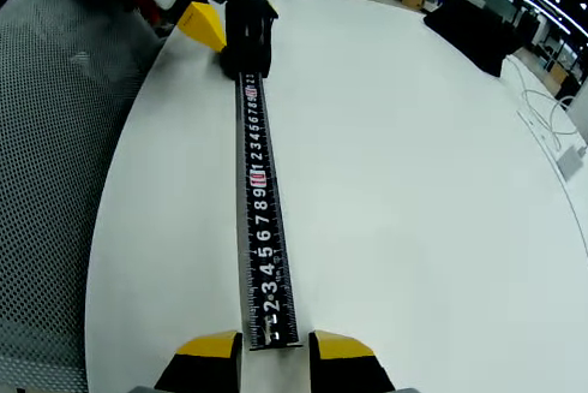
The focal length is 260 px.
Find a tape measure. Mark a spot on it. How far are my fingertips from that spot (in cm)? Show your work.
Where the fingertips would meet: at (275, 330), depth ≈ 12.5 cm
Tape measure: at (264, 269), depth ≈ 13.8 cm
Ahead = object depth − fingertip depth = 13.8 − 12.5 = 1.3 cm
Right of the fingertips ≈ -0.6 cm
Down from the fingertips ≈ -3.1 cm
Distance = √(ahead² + right² + down²) = √(1.3² + (-0.6)² + (-3.1)²) = 3.4 cm
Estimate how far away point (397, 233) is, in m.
0.157
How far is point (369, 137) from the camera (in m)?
0.198
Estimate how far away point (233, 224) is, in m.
0.161
